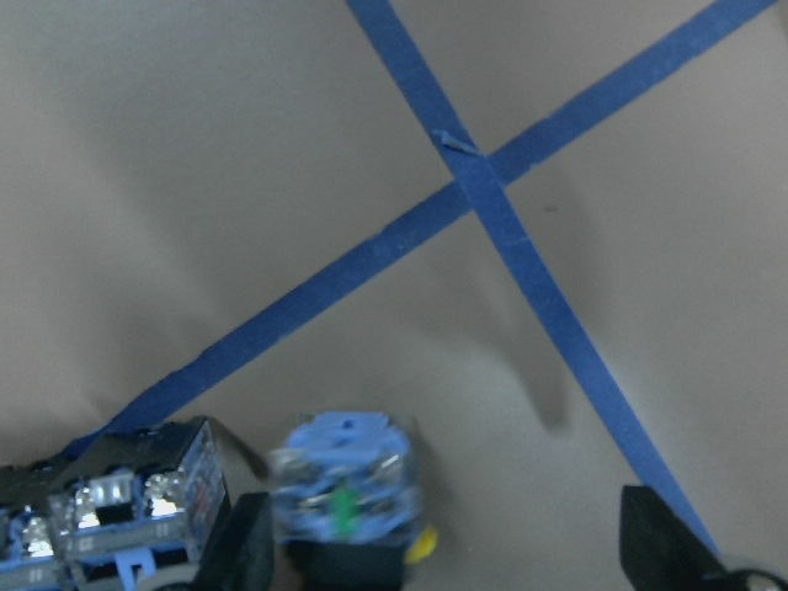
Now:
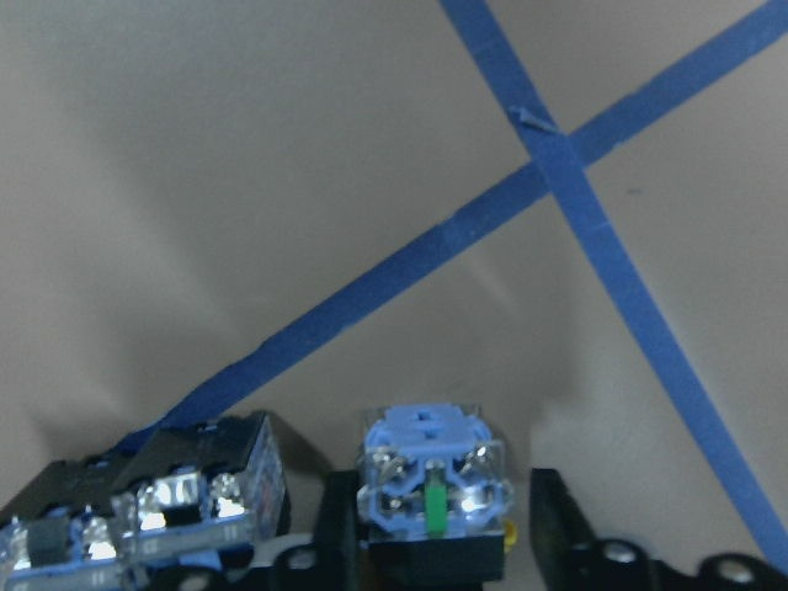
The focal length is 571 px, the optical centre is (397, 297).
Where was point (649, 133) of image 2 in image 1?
[563, 155]
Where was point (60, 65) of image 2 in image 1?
[8, 92]
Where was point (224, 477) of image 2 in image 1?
[158, 477]
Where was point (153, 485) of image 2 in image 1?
[88, 486]
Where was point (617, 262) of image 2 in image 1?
[537, 274]
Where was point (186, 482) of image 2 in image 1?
[119, 482]
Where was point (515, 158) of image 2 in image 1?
[439, 177]
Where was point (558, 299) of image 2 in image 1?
[482, 309]
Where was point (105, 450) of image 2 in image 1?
[51, 455]
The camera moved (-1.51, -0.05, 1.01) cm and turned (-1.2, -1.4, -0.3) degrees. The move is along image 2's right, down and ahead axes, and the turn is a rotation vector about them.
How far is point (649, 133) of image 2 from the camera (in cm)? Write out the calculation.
In image 1: (563, 155)
Lens distortion: small
Corrected for the turn = (563, 155) rotated by (1.2, 1.4, 0.3) degrees = (580, 142)
Shift in x = 580 − 649 = -69 px
Pixels from centre = 580 − 397 = 183 px
Depth = (focal length × move right − pixels from centre × move ahead) / shift = (571 × (-1.51) − 183 × 1.01) / (-69) = (-862.21 − 184.83) / (-69) = -1047.04 / (-69) = 15.2 cm
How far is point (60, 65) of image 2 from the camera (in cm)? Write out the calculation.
In image 1: (8, 92)
Lens distortion: small
Corrected for the turn = (8, 92) rotated by (1.2, 1.4, 0.3) degrees = (26, 80)
Shift in x = 26 − 60 = -34 px
Pixels from centre = 26 − 397 = -371 px
Depth = (focal length × move right − pixels from centre × move ahead) / shift = (571 × (-1.51) − (-371) × 1.01) / (-34) = (-862.21 − (-374.71)) / (-34) = -487.5 / (-34) = 14.3 cm
